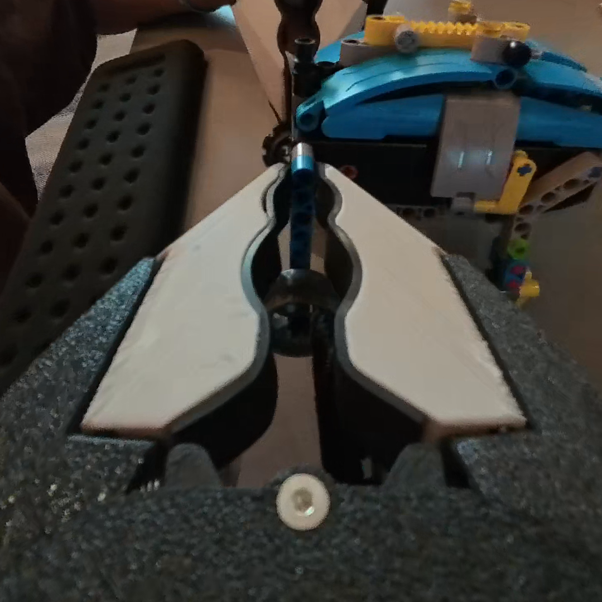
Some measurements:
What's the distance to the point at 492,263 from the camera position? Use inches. about 7.1 in
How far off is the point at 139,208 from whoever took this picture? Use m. about 0.257 m
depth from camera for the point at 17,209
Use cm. about 31.9 cm
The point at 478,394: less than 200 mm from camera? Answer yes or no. yes
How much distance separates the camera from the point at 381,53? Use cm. about 13.8 cm
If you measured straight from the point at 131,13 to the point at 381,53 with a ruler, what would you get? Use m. about 0.350 m
